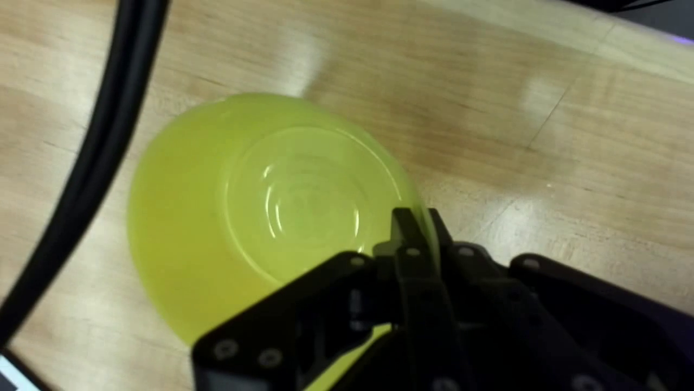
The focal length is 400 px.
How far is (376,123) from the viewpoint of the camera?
21.2cm

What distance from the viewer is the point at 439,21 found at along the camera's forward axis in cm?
19.9

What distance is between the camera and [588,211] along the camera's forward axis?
0.212 metres

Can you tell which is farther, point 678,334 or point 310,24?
point 310,24

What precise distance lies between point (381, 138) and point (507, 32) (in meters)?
0.081

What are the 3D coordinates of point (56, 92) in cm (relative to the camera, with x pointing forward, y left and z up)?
(22.4, 16.4, 5.8)

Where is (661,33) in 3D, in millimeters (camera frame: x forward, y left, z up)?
(192, -151, 78)

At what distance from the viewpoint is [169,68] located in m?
0.216

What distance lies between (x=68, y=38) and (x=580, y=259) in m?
0.305

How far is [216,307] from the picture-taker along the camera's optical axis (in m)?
0.198

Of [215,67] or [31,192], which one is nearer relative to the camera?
[215,67]

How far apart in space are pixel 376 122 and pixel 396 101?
0.015 meters

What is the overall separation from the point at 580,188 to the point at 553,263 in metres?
0.110

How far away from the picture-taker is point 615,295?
4.19 inches

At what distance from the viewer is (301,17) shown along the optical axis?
0.670ft

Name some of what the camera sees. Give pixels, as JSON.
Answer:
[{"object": "translucent yellow bowl", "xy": [303, 200]}]

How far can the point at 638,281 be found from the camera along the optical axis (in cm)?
21.7
